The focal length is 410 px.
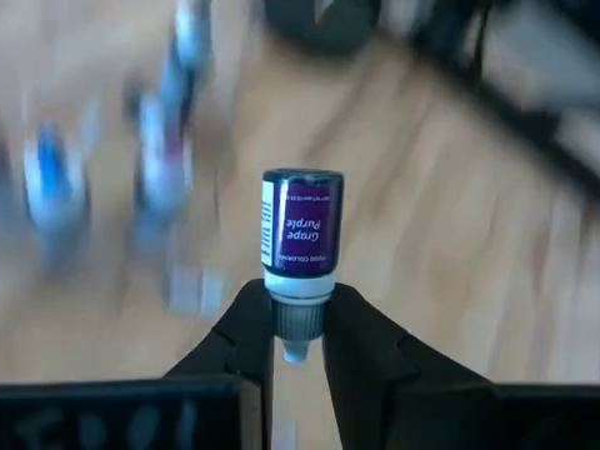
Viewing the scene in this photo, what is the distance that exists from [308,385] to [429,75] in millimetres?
423

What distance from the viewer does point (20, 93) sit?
300mm

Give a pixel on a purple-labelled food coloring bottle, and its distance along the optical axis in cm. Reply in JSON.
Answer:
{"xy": [301, 225], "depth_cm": 8.3}

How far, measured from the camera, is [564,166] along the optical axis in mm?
568

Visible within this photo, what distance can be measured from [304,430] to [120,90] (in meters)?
0.314

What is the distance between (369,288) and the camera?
365 mm

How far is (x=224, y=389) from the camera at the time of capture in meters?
0.035

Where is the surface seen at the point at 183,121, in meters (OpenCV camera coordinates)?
(-0.103, -0.091, 0.349)

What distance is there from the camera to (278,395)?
292 millimetres

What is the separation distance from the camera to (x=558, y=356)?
430 millimetres

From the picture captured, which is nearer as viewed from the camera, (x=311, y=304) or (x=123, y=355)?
(x=311, y=304)

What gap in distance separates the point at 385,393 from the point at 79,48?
38.9 centimetres

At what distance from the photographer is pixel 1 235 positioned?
0.254m

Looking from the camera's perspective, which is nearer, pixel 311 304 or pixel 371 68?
pixel 311 304

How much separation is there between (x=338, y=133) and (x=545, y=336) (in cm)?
29.9

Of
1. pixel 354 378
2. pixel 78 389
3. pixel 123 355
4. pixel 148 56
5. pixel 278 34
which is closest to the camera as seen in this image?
pixel 78 389

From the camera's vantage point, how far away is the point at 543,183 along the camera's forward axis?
1.789 ft

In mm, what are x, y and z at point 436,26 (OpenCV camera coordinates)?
(171, -251, 528)
